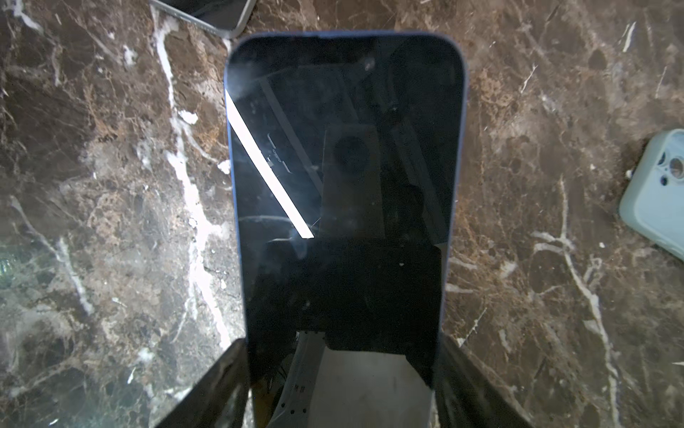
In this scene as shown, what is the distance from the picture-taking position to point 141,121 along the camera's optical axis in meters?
0.155

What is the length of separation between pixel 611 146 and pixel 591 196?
4.2 centimetres

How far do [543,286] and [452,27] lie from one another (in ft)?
0.619

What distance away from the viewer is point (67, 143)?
0.151 m

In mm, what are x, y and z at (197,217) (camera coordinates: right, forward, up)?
(-94, 154, -3)

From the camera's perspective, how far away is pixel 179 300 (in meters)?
0.150

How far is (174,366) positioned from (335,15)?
24.3 centimetres

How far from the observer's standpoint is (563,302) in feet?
0.563

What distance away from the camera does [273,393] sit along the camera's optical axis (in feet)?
0.297

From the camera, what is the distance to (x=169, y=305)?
5.89 inches

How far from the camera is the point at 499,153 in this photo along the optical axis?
0.175 meters

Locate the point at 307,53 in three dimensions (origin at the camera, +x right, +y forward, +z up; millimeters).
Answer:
(-10, 68, 42)

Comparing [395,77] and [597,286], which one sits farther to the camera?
[597,286]

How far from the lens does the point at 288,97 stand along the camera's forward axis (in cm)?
7.0

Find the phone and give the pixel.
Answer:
(340, 186)

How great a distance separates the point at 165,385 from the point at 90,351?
0.049m

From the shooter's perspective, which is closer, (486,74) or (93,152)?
(93,152)
